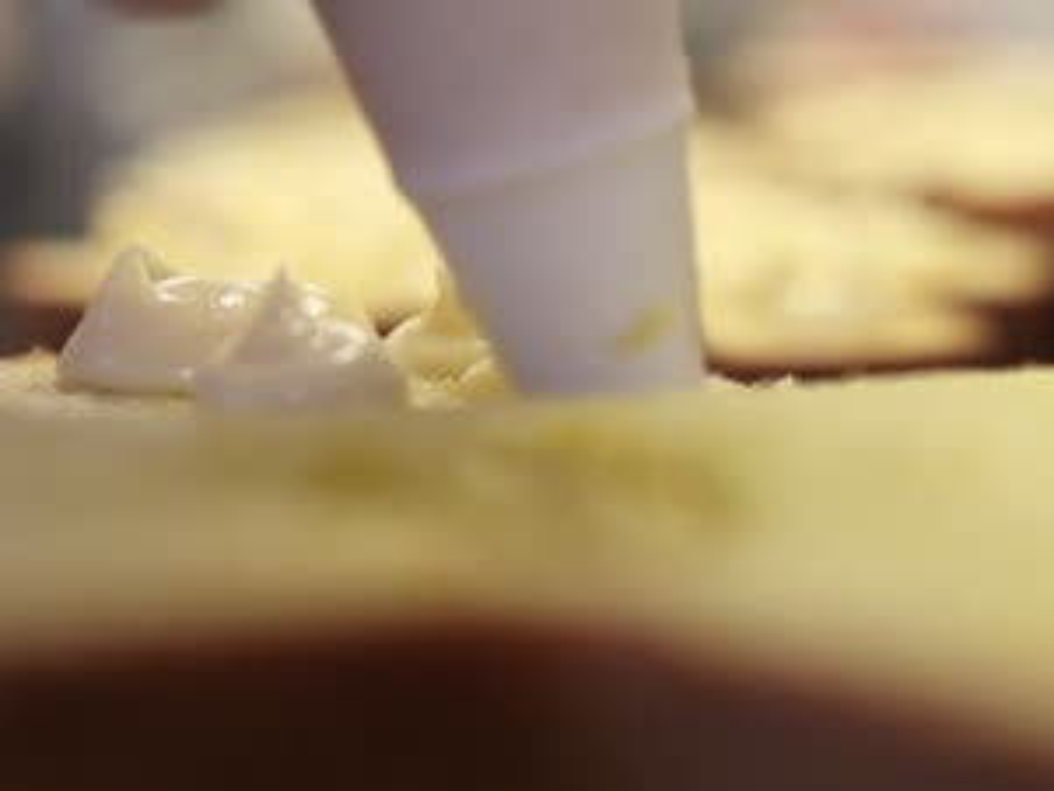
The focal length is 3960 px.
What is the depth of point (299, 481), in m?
0.368
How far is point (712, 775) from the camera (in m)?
0.356
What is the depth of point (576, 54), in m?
0.407
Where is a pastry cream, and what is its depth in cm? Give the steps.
Position in the image: (302, 358)
Edges: (201, 369), (390, 358)
Apparent span = √((390 − 201)² + (369 − 358)²) = 189 px
Real span ≈ 2.0 cm
Distance from the camera = focal length × real span ÷ apparent span = 3960 × 2.0 ÷ 189 = 41.9 cm
